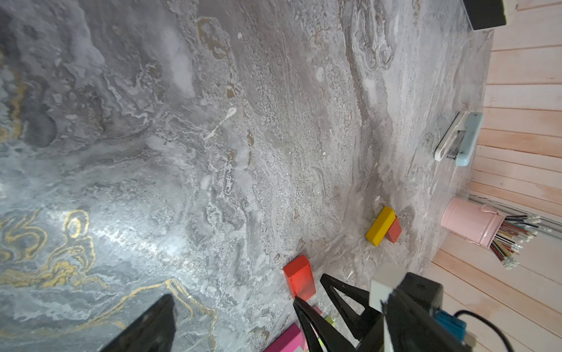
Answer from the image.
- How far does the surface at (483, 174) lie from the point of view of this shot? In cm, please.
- 68.0 cm.
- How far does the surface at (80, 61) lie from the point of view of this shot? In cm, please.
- 9.9 cm.
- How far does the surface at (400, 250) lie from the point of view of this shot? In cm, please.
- 48.5 cm.
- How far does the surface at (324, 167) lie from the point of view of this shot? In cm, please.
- 22.7 cm.
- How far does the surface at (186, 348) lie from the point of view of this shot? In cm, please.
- 19.3 cm.
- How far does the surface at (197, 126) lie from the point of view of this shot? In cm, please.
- 13.9 cm.
